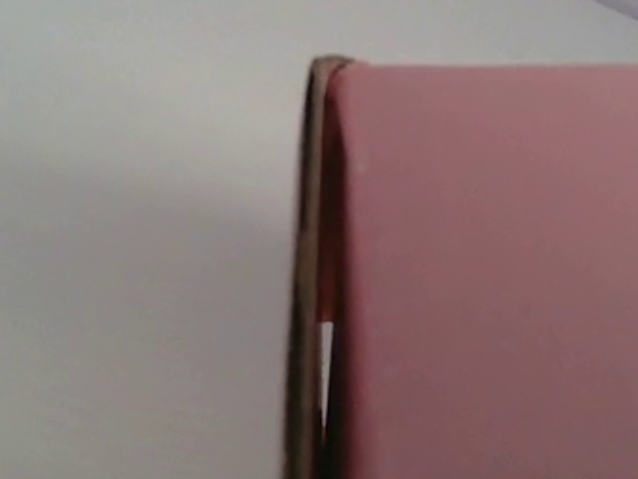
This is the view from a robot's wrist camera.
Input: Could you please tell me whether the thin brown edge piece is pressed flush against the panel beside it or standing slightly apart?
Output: Standing slightly apart
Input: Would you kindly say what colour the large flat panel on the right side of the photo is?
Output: Pink
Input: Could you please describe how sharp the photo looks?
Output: The photo looks soft and somewhat blurry, with little fine detail.
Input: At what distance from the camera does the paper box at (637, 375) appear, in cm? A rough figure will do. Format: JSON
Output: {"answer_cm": 6}
